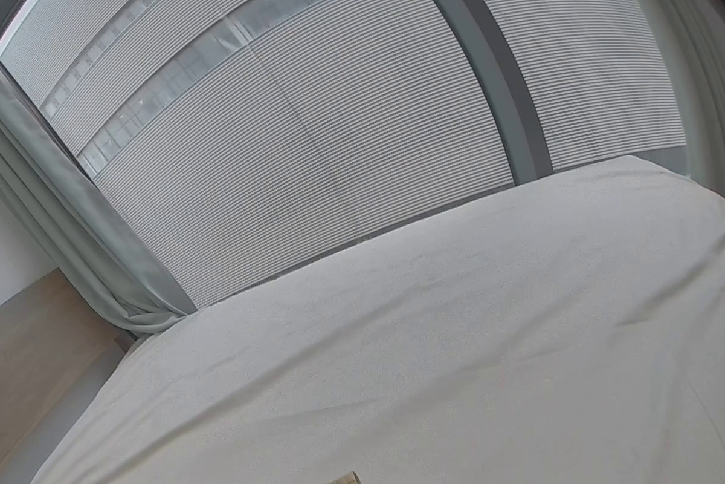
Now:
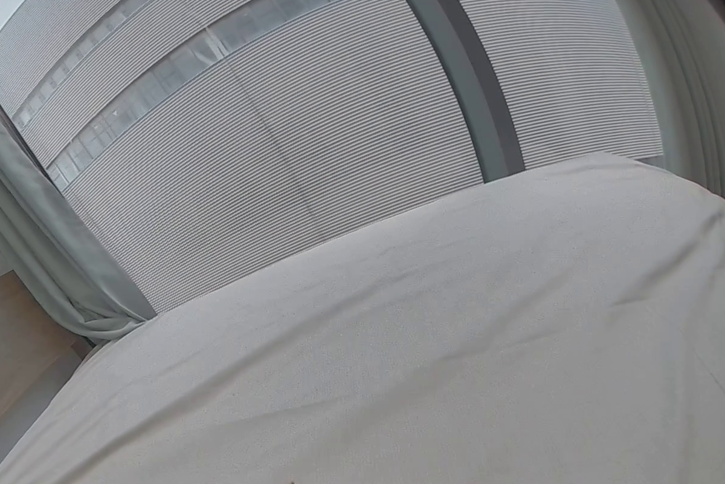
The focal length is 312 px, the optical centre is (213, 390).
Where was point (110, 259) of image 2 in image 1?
[152, 257]
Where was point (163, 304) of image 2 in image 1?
[203, 298]
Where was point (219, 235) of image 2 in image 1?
[257, 234]
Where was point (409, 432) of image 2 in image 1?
[428, 431]
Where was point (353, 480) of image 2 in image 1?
[382, 469]
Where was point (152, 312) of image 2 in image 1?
[192, 307]
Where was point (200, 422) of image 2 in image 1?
[251, 416]
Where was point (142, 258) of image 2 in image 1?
[182, 255]
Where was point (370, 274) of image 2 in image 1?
[402, 282]
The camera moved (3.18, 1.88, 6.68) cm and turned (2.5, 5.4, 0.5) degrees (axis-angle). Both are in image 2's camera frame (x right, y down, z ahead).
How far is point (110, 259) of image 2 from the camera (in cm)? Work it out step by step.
In image 1: (152, 257)
Lens distortion: too large to triangulate
Depth ≈ 106.8 cm
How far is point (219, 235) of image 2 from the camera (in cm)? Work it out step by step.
In image 1: (257, 234)
Lens distortion: too large to triangulate
Depth ≈ 99.0 cm
